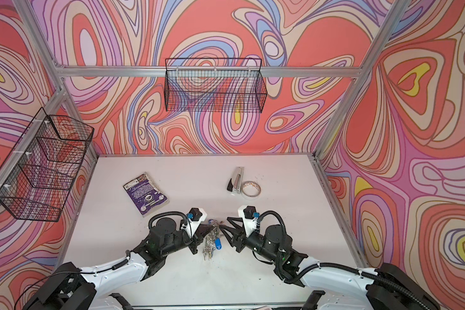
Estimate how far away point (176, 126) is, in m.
1.154
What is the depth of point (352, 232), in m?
1.018
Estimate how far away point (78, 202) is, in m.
1.097
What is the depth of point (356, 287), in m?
0.480
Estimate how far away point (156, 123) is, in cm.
113.5
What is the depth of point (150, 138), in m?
1.203
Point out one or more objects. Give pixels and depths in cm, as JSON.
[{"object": "clear tape roll", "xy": [250, 188], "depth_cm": 109.7}, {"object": "silver black stapler", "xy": [235, 184], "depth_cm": 109.1}]
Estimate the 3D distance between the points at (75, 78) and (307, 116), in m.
1.046
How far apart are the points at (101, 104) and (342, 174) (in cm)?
115.1
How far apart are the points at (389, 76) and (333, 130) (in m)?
0.356
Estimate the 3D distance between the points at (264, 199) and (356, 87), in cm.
60.3
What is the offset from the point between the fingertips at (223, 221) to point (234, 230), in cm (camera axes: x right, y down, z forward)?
2.6, 1.2, -7.2
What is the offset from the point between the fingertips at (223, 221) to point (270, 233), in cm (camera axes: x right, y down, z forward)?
11.1, 0.3, -15.8
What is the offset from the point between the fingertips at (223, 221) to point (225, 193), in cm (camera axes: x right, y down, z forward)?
4.0, -7.7, 29.2
